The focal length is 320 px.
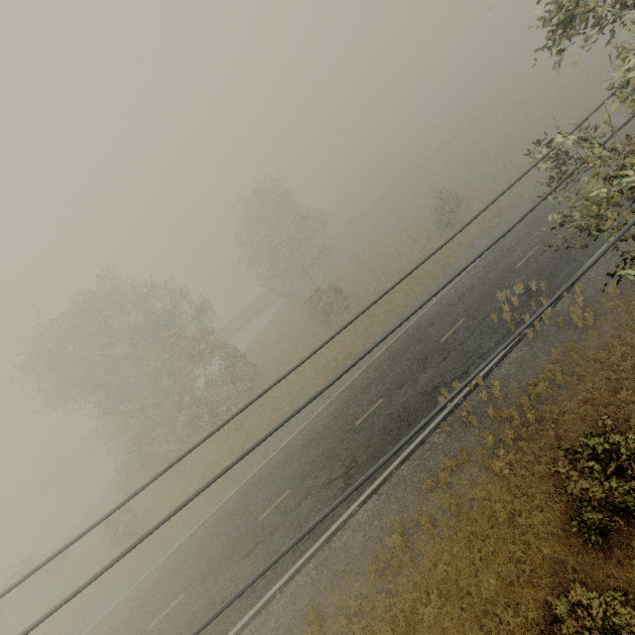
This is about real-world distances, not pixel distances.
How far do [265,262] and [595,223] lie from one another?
32219mm

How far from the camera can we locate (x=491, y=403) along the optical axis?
49.8 ft

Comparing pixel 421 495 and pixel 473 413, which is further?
pixel 473 413

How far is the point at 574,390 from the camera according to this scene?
44.4ft

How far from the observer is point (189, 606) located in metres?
16.0

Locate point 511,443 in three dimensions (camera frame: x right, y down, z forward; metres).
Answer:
(8.09, 5.24, 13.25)

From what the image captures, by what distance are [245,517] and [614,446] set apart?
1746 centimetres

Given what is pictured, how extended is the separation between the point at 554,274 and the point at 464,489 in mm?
13711

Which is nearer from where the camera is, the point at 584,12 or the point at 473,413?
the point at 584,12

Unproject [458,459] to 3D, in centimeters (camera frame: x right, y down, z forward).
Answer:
(619, 623, 1389)

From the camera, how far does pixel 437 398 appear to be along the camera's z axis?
55.5 feet

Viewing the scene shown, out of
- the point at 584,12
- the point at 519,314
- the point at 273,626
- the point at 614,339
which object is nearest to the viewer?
the point at 584,12

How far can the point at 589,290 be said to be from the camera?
16766mm

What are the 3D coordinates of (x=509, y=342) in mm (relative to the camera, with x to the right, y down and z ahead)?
(2483, 327, 4105)

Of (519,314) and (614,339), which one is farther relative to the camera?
(519,314)

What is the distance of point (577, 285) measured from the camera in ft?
54.3

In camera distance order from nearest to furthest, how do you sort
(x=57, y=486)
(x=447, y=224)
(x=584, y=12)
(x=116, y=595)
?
(x=584, y=12) < (x=116, y=595) < (x=447, y=224) < (x=57, y=486)

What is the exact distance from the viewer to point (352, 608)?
461 inches

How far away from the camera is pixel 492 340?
17672mm

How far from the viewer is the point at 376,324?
2608 cm
